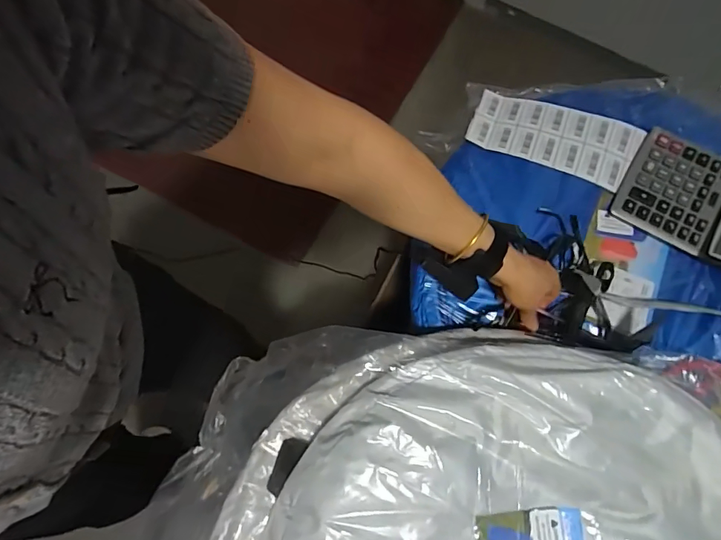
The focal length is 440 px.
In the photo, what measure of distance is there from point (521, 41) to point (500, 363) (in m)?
1.472

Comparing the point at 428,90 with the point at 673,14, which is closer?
the point at 673,14

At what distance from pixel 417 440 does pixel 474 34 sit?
158.7 centimetres

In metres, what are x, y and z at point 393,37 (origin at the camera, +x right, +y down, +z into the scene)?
(0.145, -0.944, 1.771)

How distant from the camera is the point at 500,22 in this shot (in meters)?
1.530

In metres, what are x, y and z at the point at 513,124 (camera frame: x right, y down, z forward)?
(0.220, -0.206, 0.603)

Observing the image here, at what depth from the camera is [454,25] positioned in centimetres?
161.0

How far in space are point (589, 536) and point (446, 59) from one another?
5.282 ft

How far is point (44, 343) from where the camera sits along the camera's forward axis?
220 millimetres

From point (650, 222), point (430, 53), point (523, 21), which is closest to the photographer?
point (650, 222)

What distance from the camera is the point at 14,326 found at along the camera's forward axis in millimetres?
204

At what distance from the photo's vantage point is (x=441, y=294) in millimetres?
561

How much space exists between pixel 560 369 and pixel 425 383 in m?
0.145

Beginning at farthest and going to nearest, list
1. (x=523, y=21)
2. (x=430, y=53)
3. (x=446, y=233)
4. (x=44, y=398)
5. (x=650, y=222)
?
(x=430, y=53) > (x=523, y=21) > (x=650, y=222) > (x=446, y=233) > (x=44, y=398)

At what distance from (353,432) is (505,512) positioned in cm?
17.4

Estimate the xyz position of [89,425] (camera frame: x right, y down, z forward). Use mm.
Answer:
(-197, 115, 345)

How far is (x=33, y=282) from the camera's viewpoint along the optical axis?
21.0 centimetres

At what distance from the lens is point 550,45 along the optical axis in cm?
147.6

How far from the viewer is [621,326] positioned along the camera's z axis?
1.749ft

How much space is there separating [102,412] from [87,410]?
1.3 cm

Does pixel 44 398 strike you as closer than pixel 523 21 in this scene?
Yes

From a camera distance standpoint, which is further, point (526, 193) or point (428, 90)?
point (428, 90)

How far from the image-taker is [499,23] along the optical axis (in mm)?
1536
